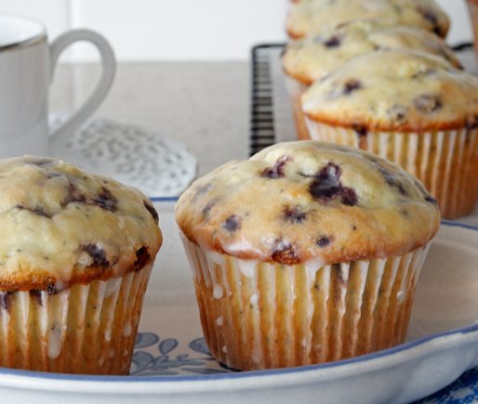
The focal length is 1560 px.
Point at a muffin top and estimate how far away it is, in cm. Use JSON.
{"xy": [308, 207], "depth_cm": 45.9}
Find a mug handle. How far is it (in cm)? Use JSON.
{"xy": [101, 83], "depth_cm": 67.9}
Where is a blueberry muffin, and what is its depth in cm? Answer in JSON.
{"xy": [304, 254], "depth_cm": 45.2}
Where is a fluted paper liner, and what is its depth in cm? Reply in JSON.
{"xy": [302, 307], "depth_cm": 46.9}
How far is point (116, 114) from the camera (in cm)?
81.9
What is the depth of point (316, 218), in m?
0.46
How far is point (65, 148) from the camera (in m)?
0.67
